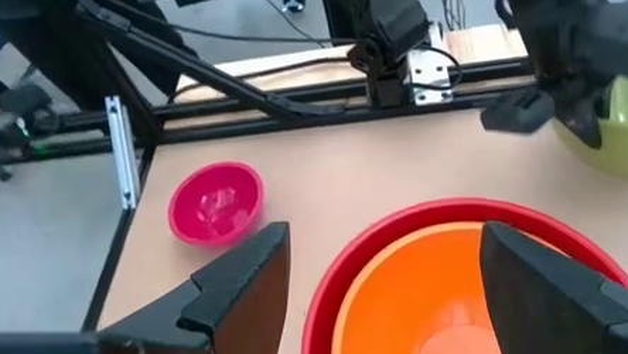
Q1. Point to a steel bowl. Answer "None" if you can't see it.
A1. None

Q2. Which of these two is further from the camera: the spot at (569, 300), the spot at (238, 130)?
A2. the spot at (238, 130)

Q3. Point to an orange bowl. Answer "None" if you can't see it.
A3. (442, 320)

